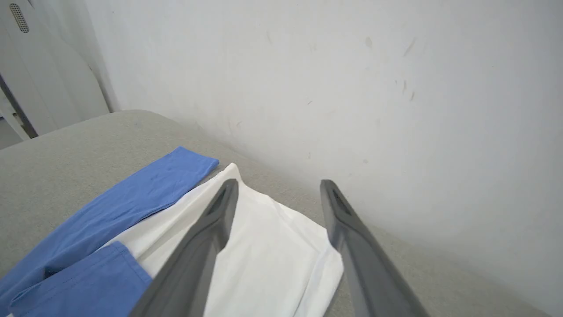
Q1. How far is the spot at pixel (493, 215) from me, looking through this camera?
A1. approximately 36.4 cm

Q2. I'm trying to tell which is farther from the camera, the spot at pixel (479, 166) or the spot at pixel (163, 149).
A2. the spot at pixel (163, 149)

Q3. hey which is further back, the spot at pixel (86, 215) or the spot at pixel (515, 288)
A3. the spot at pixel (515, 288)

Q4. Give me the depth of the spot at pixel (276, 188).
A4. approximately 41.6 cm

Q5. So is the spot at pixel (508, 296) further from the camera than 54 cm, would you say? Write 1 for yes and 0 for no.
A5. 0

Q6. In the actual world, the spot at pixel (479, 166) is how far from the spot at pixel (508, 296)?
A6. approximately 20.0 cm

